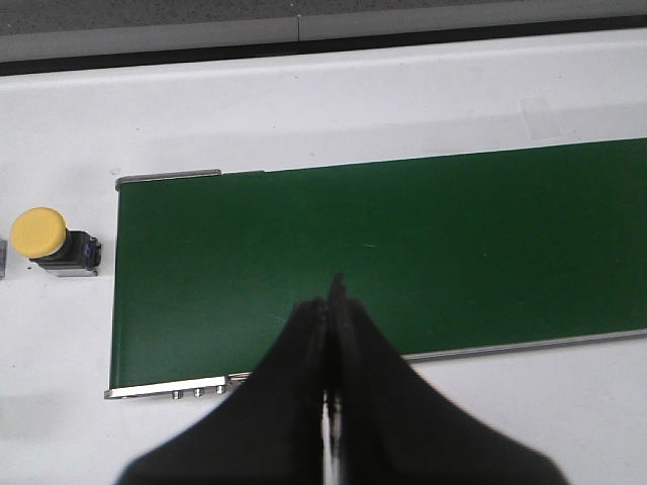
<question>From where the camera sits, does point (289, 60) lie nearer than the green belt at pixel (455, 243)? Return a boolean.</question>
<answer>false</answer>
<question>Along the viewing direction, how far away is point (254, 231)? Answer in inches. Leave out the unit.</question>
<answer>14.5</answer>
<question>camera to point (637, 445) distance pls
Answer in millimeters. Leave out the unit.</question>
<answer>381</answer>
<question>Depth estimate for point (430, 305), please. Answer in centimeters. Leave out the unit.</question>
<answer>34.9</answer>
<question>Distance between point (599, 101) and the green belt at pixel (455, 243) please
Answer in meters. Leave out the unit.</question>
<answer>0.259</answer>
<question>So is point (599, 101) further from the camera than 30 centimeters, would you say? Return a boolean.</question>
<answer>true</answer>
